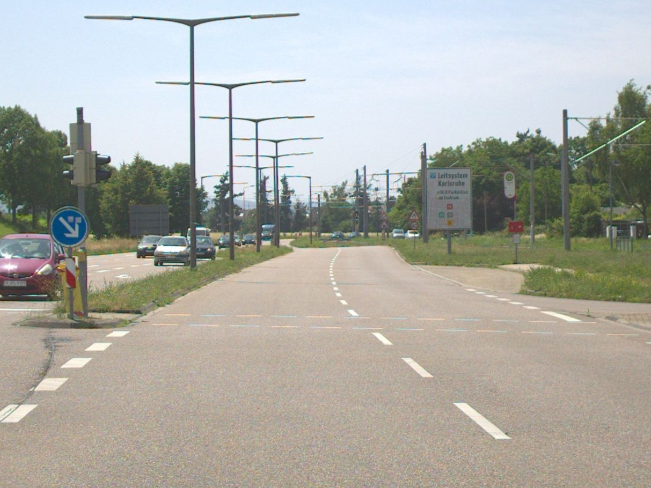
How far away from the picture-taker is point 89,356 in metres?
22.5

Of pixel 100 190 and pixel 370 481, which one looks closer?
pixel 370 481

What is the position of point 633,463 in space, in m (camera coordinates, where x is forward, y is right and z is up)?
(12.20, 2.04, -1.44)

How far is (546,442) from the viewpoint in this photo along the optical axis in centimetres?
1362

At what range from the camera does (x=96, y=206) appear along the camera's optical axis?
32900 mm

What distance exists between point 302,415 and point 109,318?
14.8 meters

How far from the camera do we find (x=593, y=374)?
20491mm

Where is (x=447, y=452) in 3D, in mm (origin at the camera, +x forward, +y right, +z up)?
(12873, 852, -1450)

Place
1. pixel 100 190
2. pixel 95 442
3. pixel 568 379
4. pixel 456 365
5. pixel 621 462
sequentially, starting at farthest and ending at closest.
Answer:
1. pixel 100 190
2. pixel 456 365
3. pixel 568 379
4. pixel 95 442
5. pixel 621 462

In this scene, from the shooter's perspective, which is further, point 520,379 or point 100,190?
point 100,190

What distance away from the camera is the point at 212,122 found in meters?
63.4

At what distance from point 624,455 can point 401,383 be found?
629 cm

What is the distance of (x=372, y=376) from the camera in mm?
19926

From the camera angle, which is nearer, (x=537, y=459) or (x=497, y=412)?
(x=537, y=459)

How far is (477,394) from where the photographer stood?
698 inches

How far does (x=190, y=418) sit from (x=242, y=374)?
4.62 meters

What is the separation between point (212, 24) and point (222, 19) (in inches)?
17.3

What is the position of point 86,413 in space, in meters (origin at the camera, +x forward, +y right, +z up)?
(15.65, -2.04, -1.44)

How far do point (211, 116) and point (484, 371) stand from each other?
4369 centimetres

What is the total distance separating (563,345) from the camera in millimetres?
26077

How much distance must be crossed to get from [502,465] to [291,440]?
6.56 feet

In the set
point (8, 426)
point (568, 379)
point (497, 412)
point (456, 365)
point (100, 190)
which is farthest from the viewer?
point (100, 190)

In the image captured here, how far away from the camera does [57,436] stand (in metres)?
13.8
